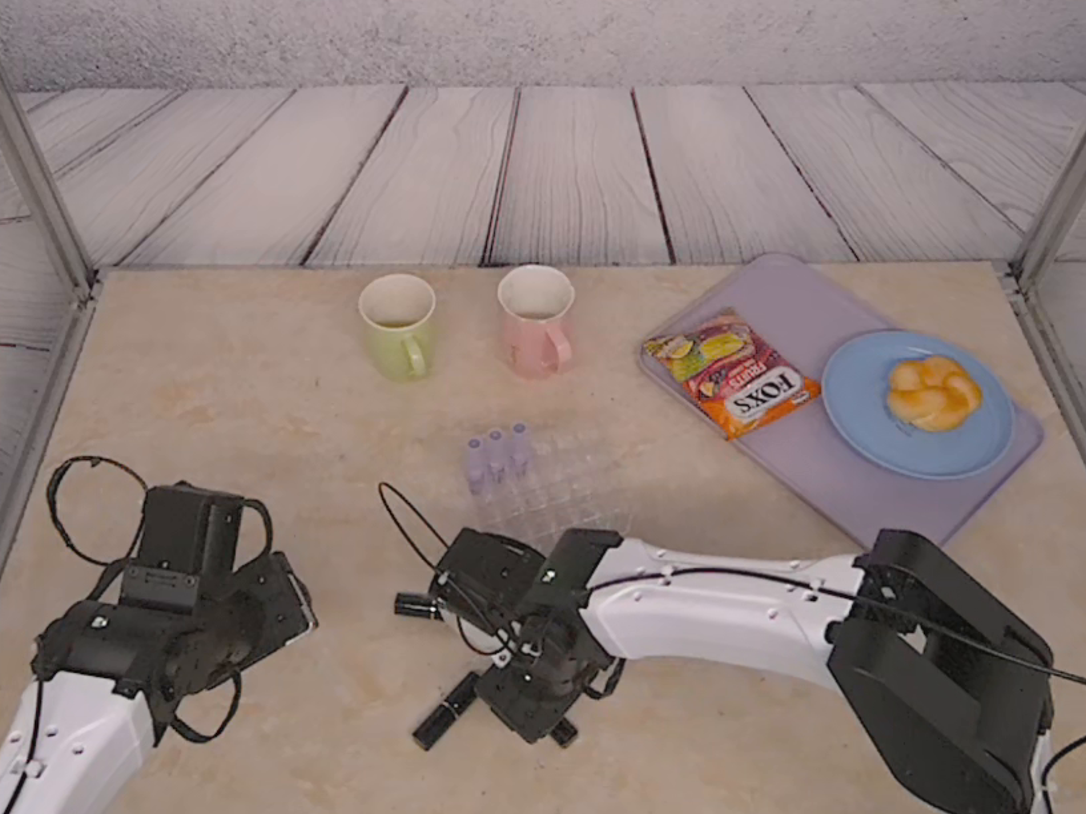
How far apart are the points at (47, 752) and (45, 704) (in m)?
0.030
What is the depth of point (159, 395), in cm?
112.1
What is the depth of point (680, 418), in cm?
109.1
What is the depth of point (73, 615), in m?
0.581
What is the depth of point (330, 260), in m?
1.267
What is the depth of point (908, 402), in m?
1.062
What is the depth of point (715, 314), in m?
1.176
